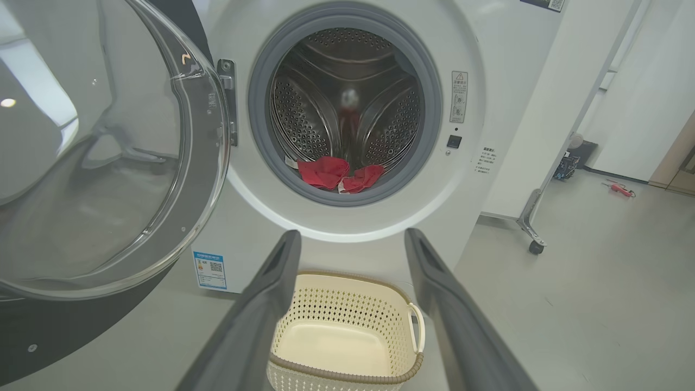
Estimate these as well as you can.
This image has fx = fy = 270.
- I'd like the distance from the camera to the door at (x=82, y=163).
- 23.4 centimeters
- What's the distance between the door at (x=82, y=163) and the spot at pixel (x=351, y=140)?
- 64.2 centimeters
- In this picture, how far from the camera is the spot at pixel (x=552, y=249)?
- 119.3 centimeters
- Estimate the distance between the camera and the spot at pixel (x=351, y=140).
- 79.9 centimeters
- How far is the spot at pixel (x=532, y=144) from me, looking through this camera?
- 105.6 centimeters
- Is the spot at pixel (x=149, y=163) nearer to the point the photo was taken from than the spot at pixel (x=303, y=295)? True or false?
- true
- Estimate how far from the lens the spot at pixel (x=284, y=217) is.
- 54.9 centimeters
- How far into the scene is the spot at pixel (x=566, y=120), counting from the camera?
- 100.0 centimeters
